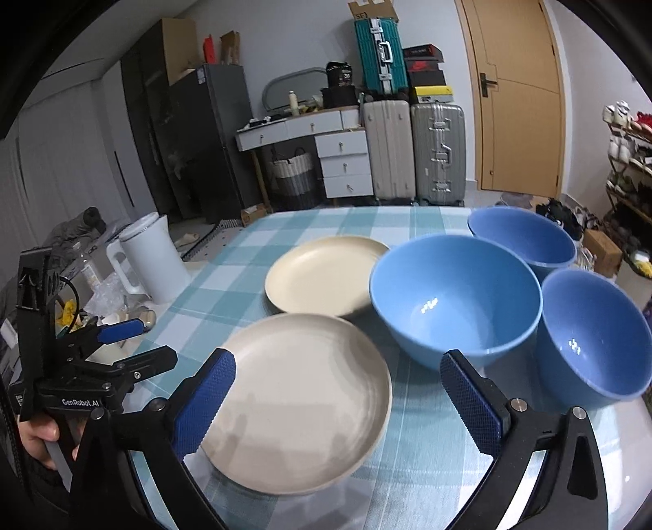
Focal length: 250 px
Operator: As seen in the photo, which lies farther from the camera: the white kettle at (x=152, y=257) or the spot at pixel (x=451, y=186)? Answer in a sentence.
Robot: Of the white kettle at (x=152, y=257) and the spot at pixel (x=451, y=186), the more distant from the viewpoint is the spot at pixel (x=451, y=186).
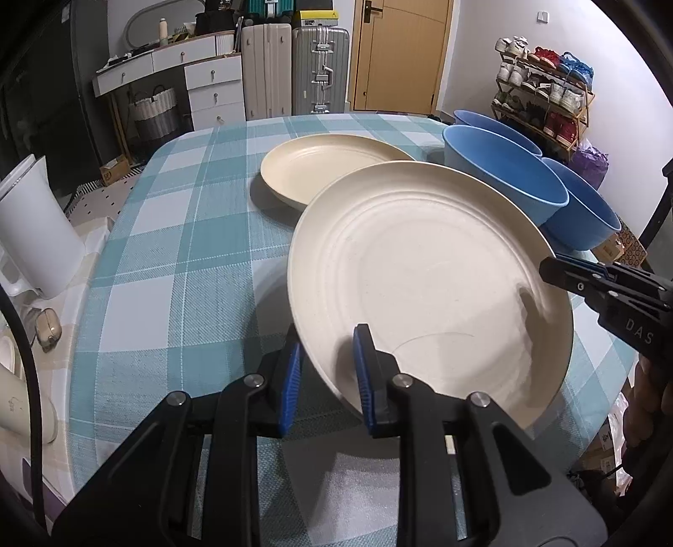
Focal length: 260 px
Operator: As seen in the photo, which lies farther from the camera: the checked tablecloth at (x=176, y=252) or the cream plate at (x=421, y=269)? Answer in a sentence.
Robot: Of the checked tablecloth at (x=176, y=252) and the cream plate at (x=421, y=269), the more distant from the viewpoint is the checked tablecloth.
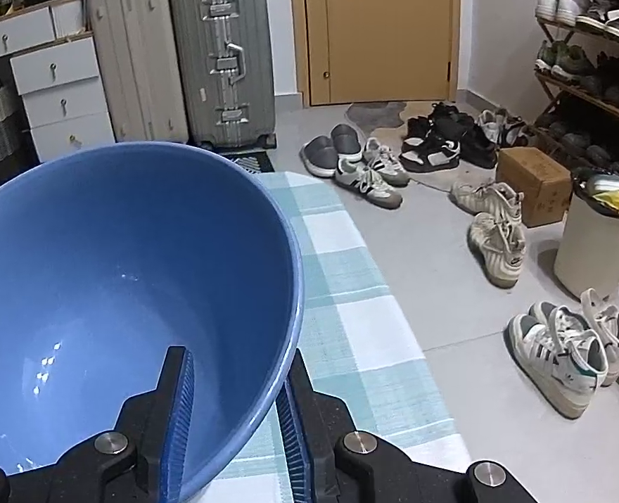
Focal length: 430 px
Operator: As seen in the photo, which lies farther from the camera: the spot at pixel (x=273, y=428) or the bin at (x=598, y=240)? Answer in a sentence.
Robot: Of the spot at pixel (x=273, y=428) and the bin at (x=598, y=240), the more distant from the viewpoint is the bin at (x=598, y=240).
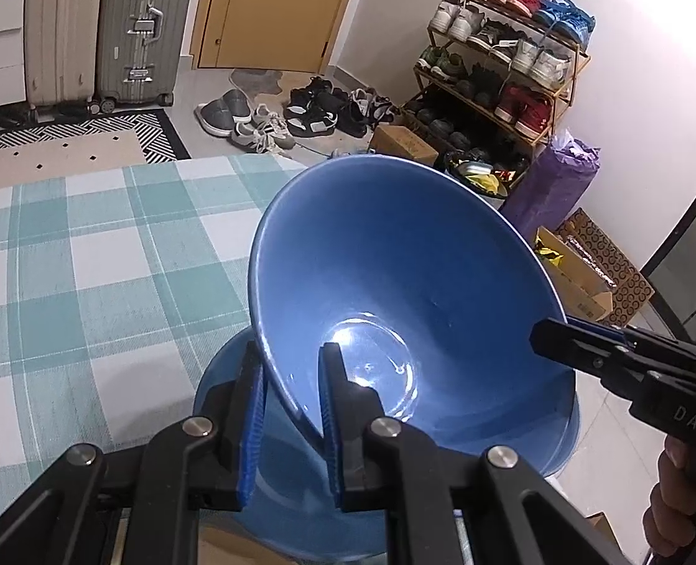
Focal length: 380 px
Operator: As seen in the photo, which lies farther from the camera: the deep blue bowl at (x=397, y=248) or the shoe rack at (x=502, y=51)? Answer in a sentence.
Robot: Of the deep blue bowl at (x=397, y=248) and the shoe rack at (x=502, y=51), the more distant from the viewpoint is the shoe rack.
